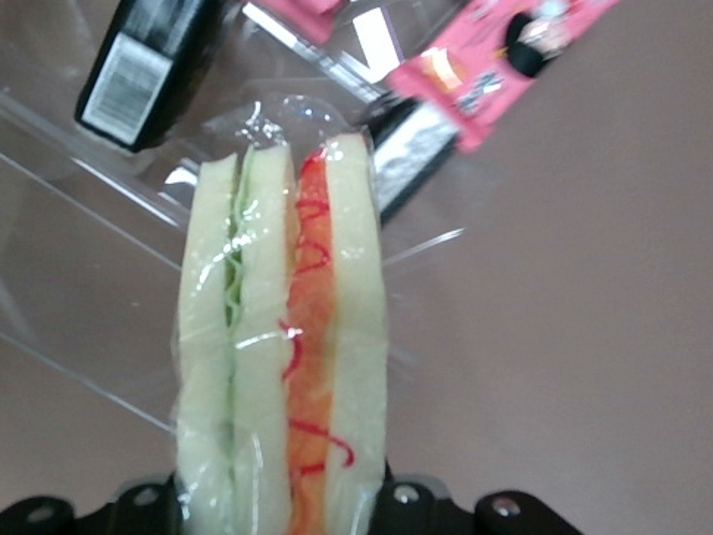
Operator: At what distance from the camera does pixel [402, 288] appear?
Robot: The camera is 36.6 centimetres from pixel [402, 288].
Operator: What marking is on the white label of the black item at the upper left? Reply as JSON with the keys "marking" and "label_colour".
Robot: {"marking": "barcode", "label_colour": "white"}
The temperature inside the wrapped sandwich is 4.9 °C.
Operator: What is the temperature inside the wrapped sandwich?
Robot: The temperature inside the wrapped sandwich is 4.9 °C.
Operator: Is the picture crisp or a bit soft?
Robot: The picture is a bit soft and grainy.
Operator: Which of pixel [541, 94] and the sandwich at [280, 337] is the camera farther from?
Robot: Pixel [541, 94], I'd say.
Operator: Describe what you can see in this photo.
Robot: A sandwich in clear wrapping, with white bread and green and orange-red layers, is held between black gripper parts at the bottom edge. Behind it are a clear plastic container, a pink packet and a black item with a barcode. The background is a plain brownish-grey surface.
